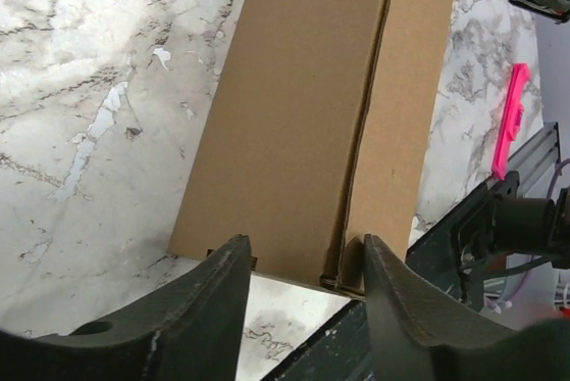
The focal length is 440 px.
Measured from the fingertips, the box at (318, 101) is 56mm away.
